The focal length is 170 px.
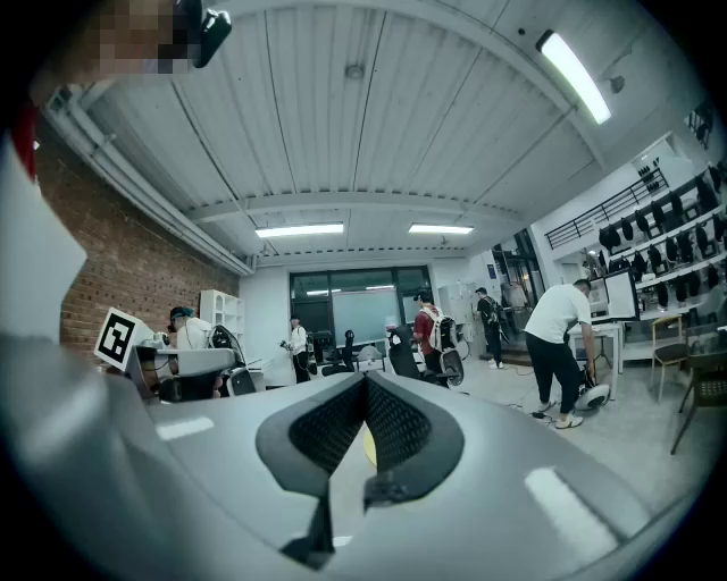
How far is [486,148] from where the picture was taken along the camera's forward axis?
133.9 centimetres

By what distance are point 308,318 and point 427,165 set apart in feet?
11.740

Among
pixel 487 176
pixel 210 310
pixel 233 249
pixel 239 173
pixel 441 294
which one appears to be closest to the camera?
pixel 239 173

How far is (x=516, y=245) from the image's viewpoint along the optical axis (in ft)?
15.127

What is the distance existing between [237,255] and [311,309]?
79.95 inches

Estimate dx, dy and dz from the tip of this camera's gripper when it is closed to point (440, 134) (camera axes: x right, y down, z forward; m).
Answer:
(0.715, -1.535, 1.147)

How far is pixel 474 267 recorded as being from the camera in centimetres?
425.9

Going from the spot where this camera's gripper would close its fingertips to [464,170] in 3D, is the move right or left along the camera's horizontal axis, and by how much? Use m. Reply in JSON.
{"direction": "right", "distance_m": 1.204}

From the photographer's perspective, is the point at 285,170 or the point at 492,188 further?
the point at 492,188

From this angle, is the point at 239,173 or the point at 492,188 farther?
the point at 492,188

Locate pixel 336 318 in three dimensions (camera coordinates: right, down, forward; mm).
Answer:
(-685, 708, 3816)

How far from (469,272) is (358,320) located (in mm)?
3187

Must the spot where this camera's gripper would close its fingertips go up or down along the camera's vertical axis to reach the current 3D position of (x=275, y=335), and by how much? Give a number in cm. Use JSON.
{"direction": "down", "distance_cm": 95.4}

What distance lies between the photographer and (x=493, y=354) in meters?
2.622

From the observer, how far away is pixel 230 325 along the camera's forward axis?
2514 mm

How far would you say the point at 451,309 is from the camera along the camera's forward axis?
344.9 cm

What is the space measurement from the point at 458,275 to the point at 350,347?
3213 millimetres

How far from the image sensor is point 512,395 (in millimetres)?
1559

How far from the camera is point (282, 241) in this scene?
2963mm

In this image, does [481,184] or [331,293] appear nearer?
[481,184]

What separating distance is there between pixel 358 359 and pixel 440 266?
2.959 meters

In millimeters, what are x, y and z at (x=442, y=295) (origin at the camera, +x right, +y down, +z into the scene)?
(1748, 195, 3777)

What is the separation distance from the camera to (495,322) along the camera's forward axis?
267.9 cm

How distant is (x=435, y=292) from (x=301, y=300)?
3208mm

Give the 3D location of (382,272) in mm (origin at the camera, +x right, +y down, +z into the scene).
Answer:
(383, -360, 4273)

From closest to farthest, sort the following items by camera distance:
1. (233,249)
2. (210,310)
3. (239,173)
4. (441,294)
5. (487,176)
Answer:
1. (239,173)
2. (487,176)
3. (210,310)
4. (233,249)
5. (441,294)

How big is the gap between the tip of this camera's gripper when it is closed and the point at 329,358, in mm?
3884
